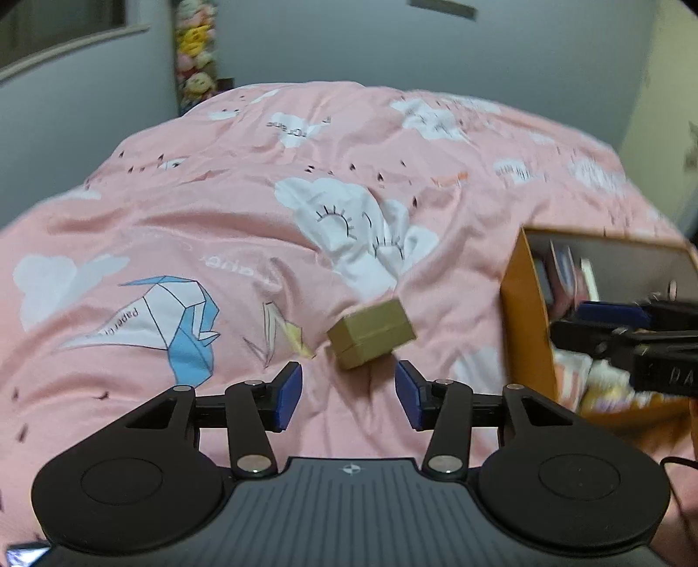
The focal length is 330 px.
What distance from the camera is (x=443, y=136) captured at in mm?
731

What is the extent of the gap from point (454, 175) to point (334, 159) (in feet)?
0.751

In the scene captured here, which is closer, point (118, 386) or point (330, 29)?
point (118, 386)

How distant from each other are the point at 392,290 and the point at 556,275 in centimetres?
19.1

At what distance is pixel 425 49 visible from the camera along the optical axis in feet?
5.118

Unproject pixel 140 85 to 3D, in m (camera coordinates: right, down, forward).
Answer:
(-1.160, -1.135, 1.232)

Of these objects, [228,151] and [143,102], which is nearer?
[228,151]

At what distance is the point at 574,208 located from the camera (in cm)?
45.3

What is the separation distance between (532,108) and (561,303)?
219.4cm

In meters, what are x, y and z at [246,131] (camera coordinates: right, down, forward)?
(-0.224, -0.341, 0.607)

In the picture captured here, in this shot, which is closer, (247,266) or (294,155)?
(247,266)

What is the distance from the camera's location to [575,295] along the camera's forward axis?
28.9cm

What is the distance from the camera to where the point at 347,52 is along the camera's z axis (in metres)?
1.608

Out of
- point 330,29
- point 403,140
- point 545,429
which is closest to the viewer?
point 545,429

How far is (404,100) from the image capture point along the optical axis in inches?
29.63

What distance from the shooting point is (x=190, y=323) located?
22.3 centimetres

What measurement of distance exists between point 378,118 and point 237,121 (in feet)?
1.061

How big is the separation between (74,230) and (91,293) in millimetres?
175

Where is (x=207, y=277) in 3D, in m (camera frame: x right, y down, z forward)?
(-0.127, -0.013, 0.267)

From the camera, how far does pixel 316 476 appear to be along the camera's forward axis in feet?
0.188

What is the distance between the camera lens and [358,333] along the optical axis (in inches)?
10.76

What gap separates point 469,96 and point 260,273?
6.918 ft

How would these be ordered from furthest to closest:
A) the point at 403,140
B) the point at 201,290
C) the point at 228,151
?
the point at 403,140
the point at 228,151
the point at 201,290
